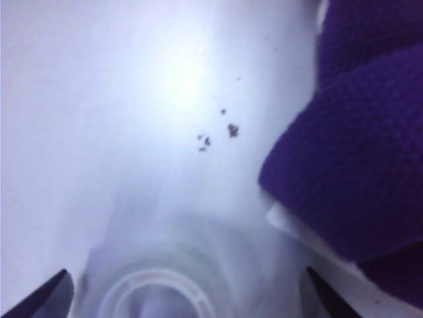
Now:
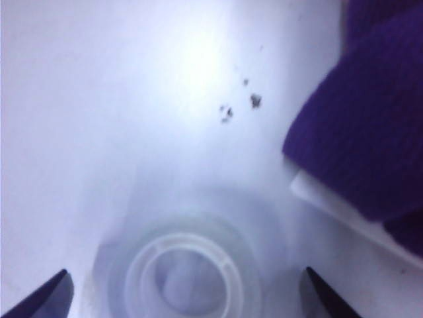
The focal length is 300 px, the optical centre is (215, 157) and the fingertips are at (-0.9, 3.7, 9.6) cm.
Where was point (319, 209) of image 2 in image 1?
[295, 239]
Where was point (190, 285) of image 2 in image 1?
[164, 315]
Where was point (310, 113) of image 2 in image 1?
[282, 151]
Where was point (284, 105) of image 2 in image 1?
[260, 136]
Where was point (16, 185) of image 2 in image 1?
out of view
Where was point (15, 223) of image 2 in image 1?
out of view
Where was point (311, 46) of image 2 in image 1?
[286, 79]
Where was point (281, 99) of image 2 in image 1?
[257, 130]
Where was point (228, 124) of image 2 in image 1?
[206, 152]
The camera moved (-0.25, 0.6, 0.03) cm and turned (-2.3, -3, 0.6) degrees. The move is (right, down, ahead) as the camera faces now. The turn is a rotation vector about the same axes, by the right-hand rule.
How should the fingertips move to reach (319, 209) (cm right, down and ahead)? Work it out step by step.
In image 1: (295, 239)
Lens distortion: small
Corrected for the turn = (295, 239) rotated by (2.3, 3, -0.6) degrees = (312, 226)
Shift in y = 226 - 209 = 17 px
Pixels from centre = 226 - 157 = 69 px
Depth = (focal length * move down - pixels from centre * move ahead) / shift = (300 * 0.6 - 69 * 0.03) / 17 = (180 - 2.07) / 17 = 177.93 / 17 = 10.5 cm
Right of the camera = (x - centre x) * depth / focal length = (319 - 215) * 10.5 / 300 = 3.6 cm
Down from the camera = (y - centre y) * depth / focal length = (209 - 157) * 10.5 / 300 = 1.8 cm
Offset = (right, down, depth) - fingertips = (3.6, 1.8, 10.5) - (-0.9, 3.7, 9.6) = (4.5, -1.9, 0.9) cm
Between the fingers? no
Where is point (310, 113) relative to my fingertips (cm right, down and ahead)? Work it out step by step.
In image 1: (282, 151)
Lens distortion: small
Corrected for the turn = (282, 151) rotated by (2.3, 3, -0.6) degrees = (299, 138)
Shift in y = 138 - 113 = 25 px
Pixels from centre = 138 - 157 = -19 px
Depth = (focal length * move down - pixels from centre * move ahead) / shift = (300 * 0.6 - (-19) * 0.03) / 25 = (180 - (-0.57)) / 25 = 180.57 / 25 = 7.2 cm
Right of the camera = (x - centre x) * depth / focal length = (310 - 215) * 7.2 / 300 = 2.3 cm
Down from the camera = (y - centre y) * depth / focal length = (113 - 157) * 7.2 / 300 = -1.1 cm
Offset = (right, down, depth) - fingertips = (2.3, -1.1, 7.2) - (-0.9, 3.7, 9.6) = (3.2, -4.8, -2.4) cm
Between the fingers? no
